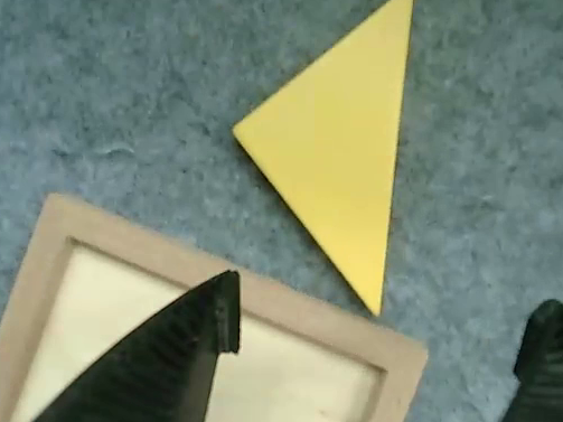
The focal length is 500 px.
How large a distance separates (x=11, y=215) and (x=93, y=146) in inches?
1.37

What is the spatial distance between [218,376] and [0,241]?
83mm

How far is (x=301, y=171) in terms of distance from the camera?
0.154 m

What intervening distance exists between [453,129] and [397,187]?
25 mm

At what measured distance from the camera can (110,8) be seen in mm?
160

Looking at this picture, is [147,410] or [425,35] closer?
[147,410]

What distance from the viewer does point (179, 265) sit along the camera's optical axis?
0.498ft

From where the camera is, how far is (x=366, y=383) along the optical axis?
0.508 feet

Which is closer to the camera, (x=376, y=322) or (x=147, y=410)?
(x=147, y=410)

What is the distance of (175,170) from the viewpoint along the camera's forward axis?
16.0cm

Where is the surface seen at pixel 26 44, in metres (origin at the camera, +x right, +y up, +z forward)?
(-0.083, 0.054, 0.161)

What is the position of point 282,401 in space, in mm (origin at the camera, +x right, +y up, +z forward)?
(0, -58, 157)

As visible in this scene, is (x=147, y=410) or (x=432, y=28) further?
(x=432, y=28)

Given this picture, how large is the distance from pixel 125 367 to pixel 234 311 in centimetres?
3.0

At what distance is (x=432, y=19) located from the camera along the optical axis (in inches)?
6.11

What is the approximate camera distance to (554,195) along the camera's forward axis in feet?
0.508

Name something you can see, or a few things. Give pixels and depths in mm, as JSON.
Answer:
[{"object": "yellow triangle", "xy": [346, 151], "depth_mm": 153}]

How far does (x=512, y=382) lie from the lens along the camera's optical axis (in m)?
0.157
